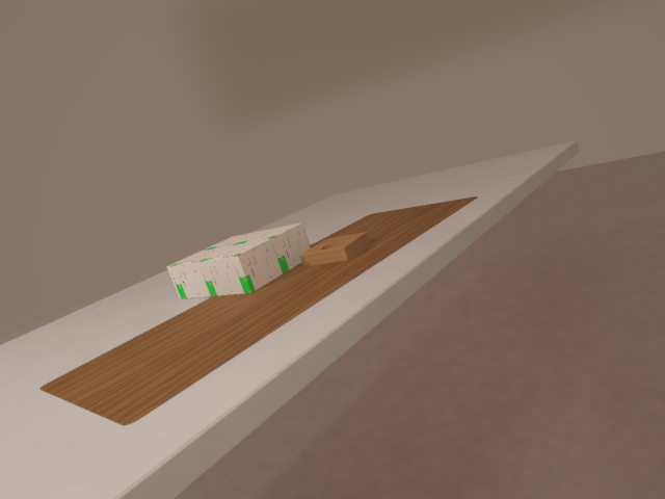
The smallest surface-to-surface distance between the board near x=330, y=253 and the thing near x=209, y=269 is 0.019m.
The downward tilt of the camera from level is 12°.
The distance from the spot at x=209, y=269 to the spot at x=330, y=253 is 0.183m.
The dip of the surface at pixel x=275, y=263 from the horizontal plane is 90°.
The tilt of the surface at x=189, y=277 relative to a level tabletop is 90°.
